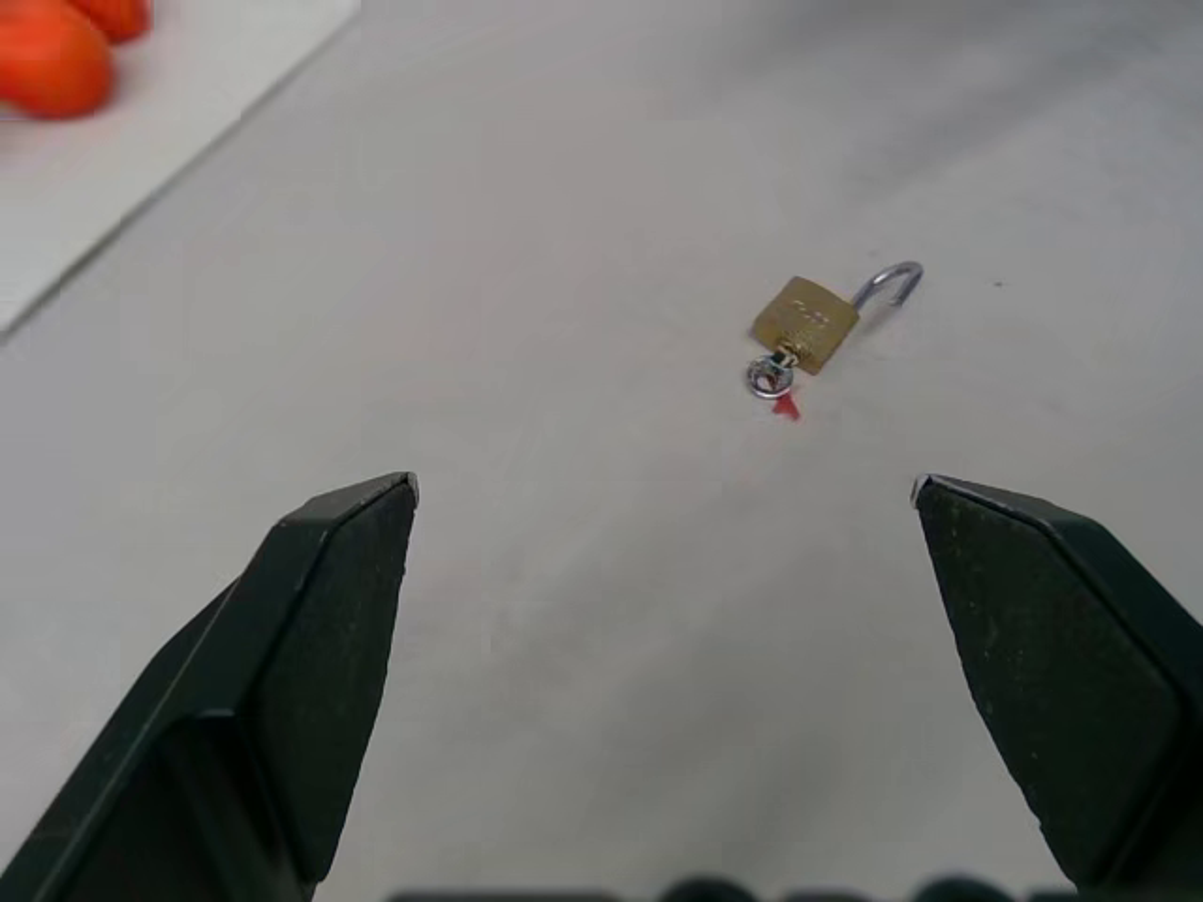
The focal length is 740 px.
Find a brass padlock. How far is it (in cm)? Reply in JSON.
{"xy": [809, 320], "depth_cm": 21.4}
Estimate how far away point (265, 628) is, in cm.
6.3
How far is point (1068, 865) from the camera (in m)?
0.071
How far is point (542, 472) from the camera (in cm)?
19.0
